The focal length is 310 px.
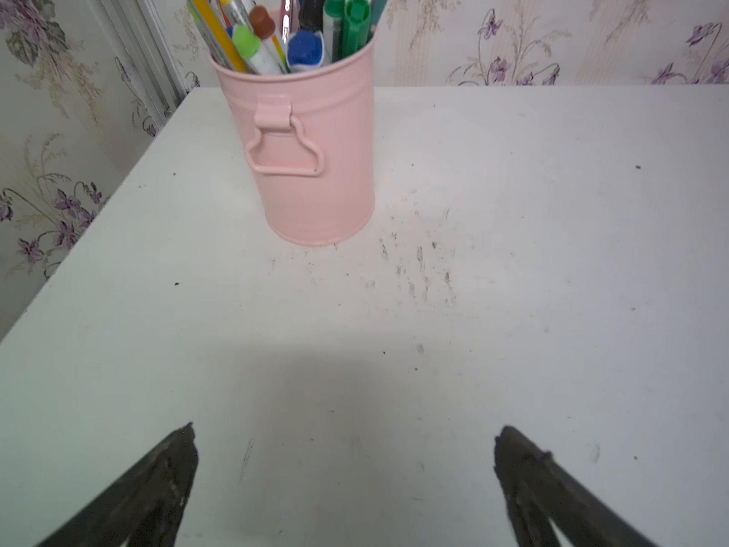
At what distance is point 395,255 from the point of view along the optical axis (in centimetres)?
22.8

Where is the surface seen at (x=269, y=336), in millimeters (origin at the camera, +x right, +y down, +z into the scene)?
(-62, 38, 194)

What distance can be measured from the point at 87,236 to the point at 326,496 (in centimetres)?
27.1

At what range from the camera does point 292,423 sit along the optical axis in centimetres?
16.5

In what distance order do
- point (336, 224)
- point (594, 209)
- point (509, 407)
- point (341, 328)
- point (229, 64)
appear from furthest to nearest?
point (594, 209)
point (336, 224)
point (341, 328)
point (509, 407)
point (229, 64)

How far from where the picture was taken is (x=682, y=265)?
8.63 inches

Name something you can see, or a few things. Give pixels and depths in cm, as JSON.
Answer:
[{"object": "pink pen bucket", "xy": [339, 165], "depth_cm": 18.6}]

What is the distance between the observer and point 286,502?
146 mm

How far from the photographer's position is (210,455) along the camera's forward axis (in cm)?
15.7

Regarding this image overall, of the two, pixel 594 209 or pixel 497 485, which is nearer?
pixel 497 485

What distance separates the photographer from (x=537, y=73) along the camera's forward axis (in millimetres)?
376

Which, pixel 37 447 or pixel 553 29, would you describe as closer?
pixel 37 447

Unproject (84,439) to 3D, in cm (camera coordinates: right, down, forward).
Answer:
(-15.6, 8.7, 16.1)

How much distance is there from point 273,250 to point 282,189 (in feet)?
0.176

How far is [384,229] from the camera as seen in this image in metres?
0.242

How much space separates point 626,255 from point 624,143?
0.134 metres

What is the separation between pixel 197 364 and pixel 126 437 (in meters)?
0.048

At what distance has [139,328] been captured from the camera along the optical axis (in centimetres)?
19.8
